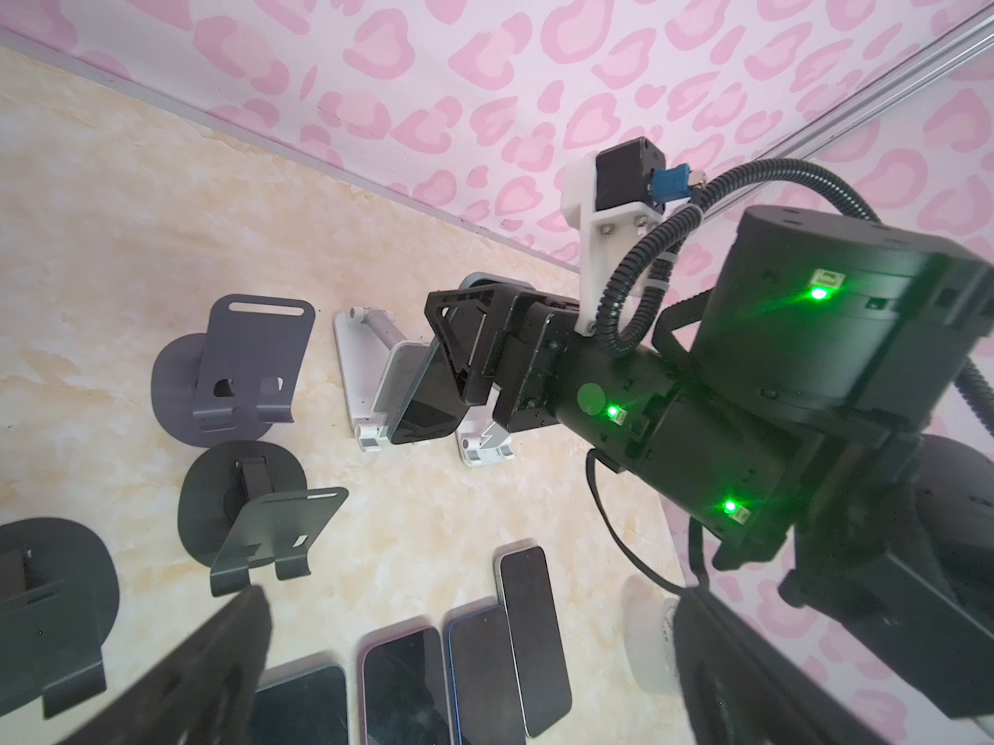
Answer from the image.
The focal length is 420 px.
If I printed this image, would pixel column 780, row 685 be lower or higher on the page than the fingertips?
lower
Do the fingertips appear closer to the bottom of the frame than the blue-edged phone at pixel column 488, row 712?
no
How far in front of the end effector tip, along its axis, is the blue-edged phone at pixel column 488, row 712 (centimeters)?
13.2 cm
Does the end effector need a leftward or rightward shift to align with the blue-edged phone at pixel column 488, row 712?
right
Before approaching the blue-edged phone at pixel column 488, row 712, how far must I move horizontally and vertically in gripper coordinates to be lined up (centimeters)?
right by 1.4 cm, then down by 31.6 cm
